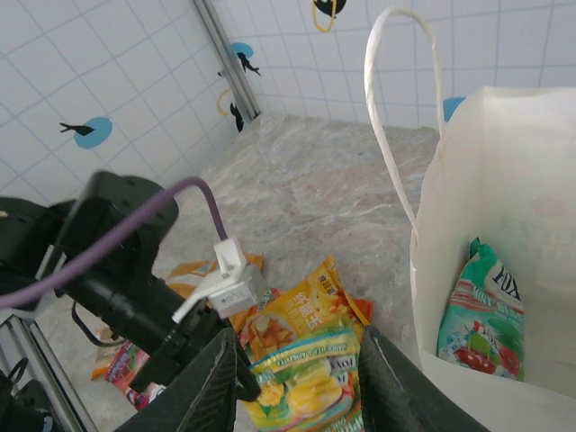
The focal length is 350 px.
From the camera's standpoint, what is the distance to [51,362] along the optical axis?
585 millimetres

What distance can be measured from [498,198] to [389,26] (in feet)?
1.404

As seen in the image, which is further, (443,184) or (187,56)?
(187,56)

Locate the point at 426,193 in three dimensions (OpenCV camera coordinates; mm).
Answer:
(88, -15, 229)

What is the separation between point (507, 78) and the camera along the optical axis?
538 mm

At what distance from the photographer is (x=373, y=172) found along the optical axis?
63.6 cm

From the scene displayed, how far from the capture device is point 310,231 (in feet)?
1.929

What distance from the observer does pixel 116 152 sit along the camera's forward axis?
0.773 metres

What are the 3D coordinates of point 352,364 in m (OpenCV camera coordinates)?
(0.058, 0.140, 0.332)

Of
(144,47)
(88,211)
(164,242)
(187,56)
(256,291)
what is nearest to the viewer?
(88,211)

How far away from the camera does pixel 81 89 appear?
0.693 meters

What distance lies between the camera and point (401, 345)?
411 millimetres

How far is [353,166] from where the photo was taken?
2.192ft

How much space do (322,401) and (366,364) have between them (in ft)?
0.895

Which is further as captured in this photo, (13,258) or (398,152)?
(398,152)

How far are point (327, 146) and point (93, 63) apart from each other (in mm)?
499

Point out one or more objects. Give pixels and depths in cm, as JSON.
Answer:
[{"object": "teal packet", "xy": [477, 306], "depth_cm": 32.3}, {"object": "thin white loop handle", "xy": [387, 90], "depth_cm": 69.0}]

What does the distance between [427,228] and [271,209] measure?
445 millimetres
